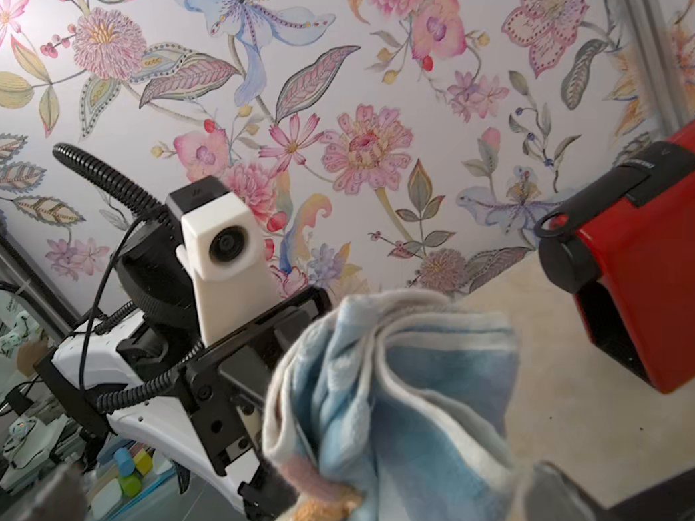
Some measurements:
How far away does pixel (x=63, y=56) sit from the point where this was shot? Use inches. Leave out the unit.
23.6
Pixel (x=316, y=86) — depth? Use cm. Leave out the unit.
69.2
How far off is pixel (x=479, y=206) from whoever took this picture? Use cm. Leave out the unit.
82.2
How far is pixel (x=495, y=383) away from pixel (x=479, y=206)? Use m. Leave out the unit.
0.685
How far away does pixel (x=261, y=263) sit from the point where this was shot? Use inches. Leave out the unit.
8.9
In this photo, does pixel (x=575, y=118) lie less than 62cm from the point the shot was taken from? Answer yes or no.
No
